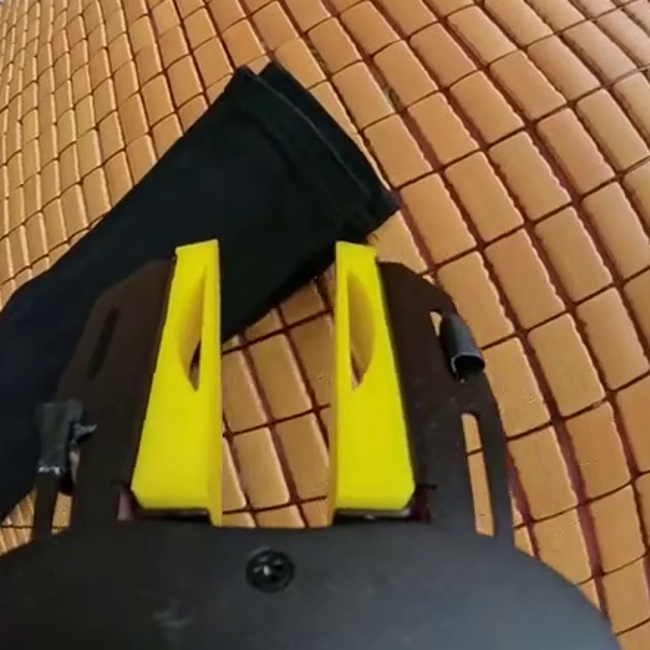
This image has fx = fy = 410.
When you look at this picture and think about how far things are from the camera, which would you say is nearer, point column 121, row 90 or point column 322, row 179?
point column 322, row 179
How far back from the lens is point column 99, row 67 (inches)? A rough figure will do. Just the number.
11
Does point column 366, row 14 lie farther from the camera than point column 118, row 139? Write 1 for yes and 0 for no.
0
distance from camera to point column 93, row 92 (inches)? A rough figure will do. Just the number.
11
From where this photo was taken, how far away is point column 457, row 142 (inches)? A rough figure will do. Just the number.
7
